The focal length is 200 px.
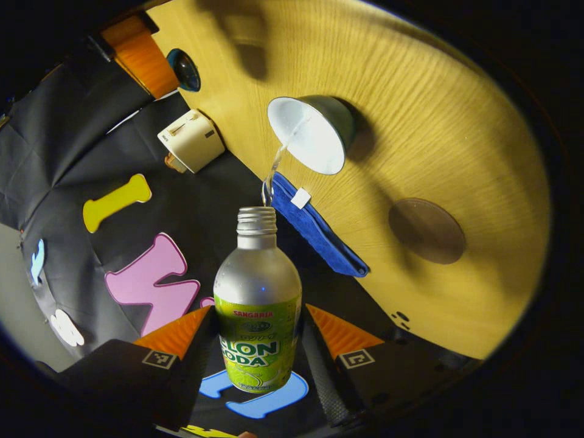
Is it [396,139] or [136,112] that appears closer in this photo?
[396,139]

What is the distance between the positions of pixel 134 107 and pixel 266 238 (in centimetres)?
67.0

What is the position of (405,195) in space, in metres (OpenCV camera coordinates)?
(0.111, -0.025, 0.165)

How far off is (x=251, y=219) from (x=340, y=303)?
50.6 cm

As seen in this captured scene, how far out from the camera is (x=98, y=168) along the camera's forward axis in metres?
0.36

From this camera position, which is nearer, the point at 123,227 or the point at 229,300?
the point at 229,300

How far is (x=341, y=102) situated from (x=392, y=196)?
0.372 ft

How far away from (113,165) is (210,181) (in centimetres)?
34.6

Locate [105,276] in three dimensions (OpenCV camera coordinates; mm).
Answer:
(-624, 229, 405)

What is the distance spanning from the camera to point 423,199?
14.7 centimetres

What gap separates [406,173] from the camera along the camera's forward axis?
14.2cm

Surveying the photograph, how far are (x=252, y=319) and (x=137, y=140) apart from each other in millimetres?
656

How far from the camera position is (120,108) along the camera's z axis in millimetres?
328

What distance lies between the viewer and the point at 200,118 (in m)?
0.45

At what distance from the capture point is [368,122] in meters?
0.13

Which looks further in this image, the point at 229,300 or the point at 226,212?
the point at 226,212

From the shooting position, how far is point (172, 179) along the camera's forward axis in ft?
1.74

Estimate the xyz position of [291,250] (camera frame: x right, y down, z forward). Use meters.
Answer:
(0.001, 0.100, 0.543)

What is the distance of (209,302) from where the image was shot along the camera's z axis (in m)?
0.45

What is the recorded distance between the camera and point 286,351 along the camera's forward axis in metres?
0.10
